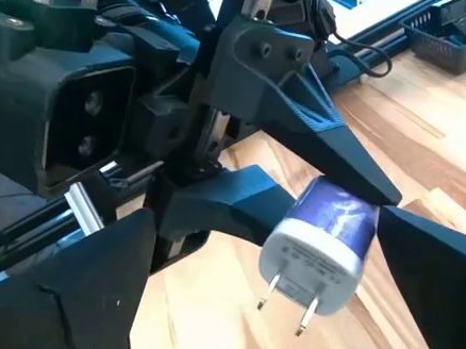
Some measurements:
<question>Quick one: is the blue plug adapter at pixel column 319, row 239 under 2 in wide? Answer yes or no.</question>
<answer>yes</answer>
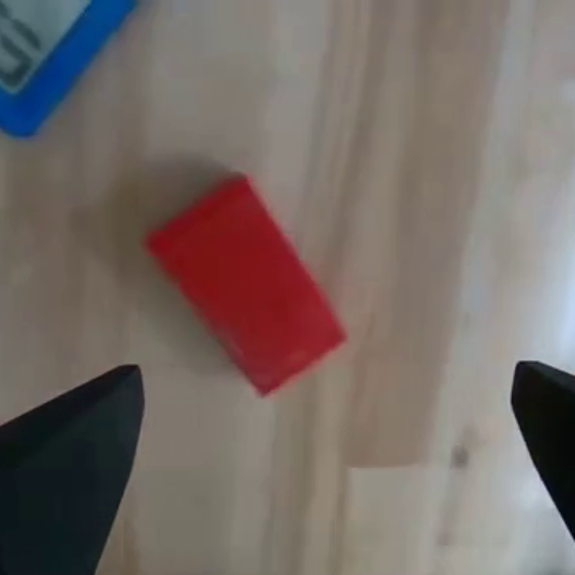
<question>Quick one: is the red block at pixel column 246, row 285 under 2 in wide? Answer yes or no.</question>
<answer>yes</answer>
